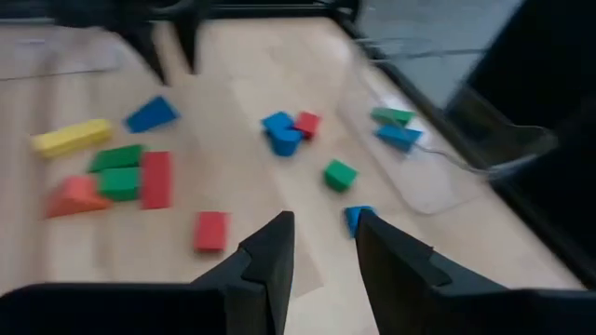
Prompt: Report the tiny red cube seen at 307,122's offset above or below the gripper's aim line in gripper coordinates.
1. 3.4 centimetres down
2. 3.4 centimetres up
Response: 1

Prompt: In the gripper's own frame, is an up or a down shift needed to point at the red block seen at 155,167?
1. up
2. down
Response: 2

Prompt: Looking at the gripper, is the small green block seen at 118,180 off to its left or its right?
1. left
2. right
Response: 1

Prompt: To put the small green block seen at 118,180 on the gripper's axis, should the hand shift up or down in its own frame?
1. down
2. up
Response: 1

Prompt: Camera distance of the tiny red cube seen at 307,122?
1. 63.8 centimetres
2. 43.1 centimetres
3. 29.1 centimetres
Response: 2

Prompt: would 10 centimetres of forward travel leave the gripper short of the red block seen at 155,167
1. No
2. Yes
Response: 2

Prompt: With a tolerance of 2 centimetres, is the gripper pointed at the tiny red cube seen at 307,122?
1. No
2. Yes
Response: 1

